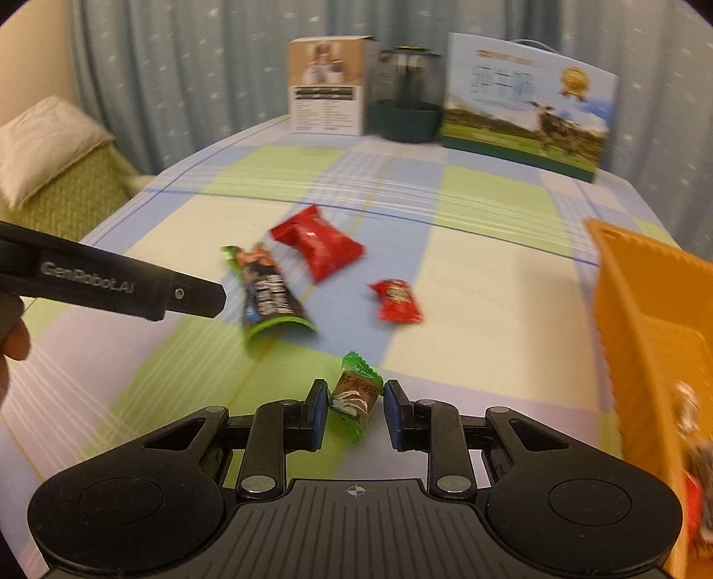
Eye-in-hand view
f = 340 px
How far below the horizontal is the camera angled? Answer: About 42°.
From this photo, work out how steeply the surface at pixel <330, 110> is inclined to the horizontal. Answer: About 86°.
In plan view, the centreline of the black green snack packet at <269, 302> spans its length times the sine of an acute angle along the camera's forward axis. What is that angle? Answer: About 59°.
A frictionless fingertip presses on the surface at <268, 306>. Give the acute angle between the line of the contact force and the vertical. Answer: About 2°.
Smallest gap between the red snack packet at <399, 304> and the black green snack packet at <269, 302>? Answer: About 1.6 inches.
